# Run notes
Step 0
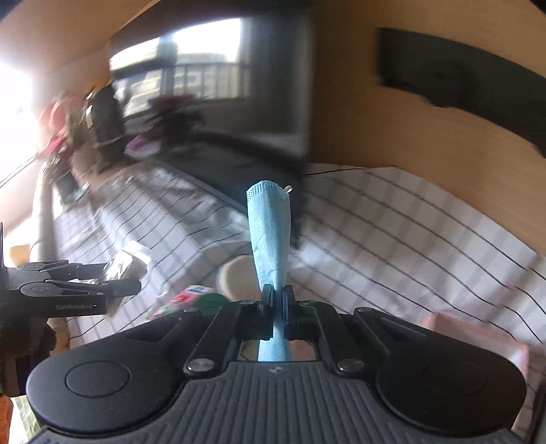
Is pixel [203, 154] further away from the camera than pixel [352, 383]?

Yes.

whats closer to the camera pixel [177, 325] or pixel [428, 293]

Pixel [177, 325].

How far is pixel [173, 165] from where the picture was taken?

21.8 inches.

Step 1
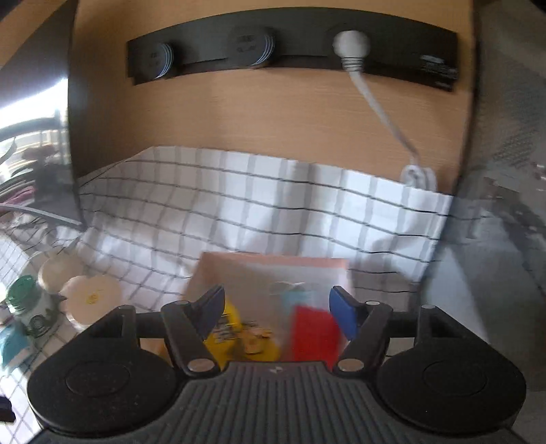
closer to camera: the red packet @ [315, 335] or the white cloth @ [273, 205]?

The red packet.

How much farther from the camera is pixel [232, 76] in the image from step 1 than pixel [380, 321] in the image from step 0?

8.7 inches.

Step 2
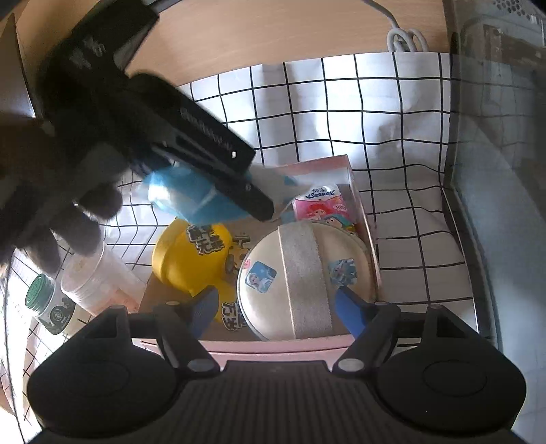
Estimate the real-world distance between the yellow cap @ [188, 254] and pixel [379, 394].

6.9 inches.

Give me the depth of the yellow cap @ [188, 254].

7.6 inches.

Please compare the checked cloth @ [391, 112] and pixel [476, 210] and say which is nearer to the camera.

Pixel [476, 210].

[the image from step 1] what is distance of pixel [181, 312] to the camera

3.3 inches.

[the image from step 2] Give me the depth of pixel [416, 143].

9.5 inches.

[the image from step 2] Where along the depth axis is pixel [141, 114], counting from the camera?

3.8 inches.

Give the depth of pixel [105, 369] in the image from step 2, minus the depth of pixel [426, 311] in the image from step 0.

-11.6 inches.

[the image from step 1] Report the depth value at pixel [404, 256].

12.3 inches.

